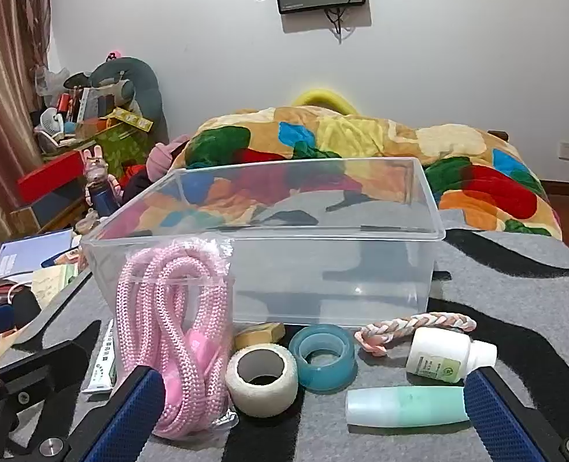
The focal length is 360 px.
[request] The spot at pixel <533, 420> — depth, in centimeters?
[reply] Around 6.4cm.
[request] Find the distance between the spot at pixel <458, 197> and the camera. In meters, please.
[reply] Close to 0.589m.
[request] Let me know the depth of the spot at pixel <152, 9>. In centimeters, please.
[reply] It's about 160.1cm away.
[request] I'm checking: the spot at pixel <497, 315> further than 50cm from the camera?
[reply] no
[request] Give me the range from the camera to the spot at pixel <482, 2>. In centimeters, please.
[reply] Approximately 122.0cm.
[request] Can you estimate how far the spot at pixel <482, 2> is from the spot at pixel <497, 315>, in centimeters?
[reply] Best guess: 170.0cm.
